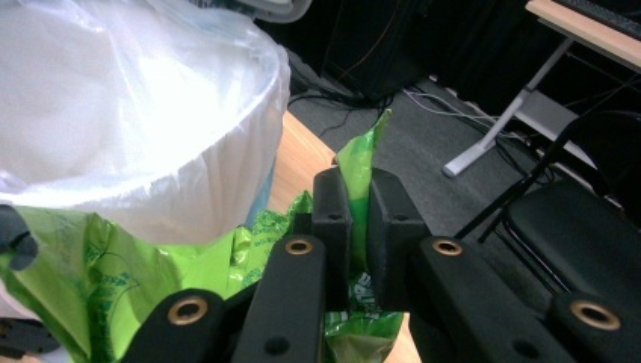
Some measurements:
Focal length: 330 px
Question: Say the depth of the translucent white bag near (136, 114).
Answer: I'd estimate 30.8 cm.

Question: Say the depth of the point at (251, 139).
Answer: I'd estimate 19.6 cm.

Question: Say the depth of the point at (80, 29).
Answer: I'd estimate 24.5 cm.

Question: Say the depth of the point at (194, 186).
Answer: I'd estimate 16.2 cm.

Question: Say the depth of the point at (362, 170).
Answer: I'd estimate 9.6 cm.

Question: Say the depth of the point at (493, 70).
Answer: I'd estimate 189.3 cm.

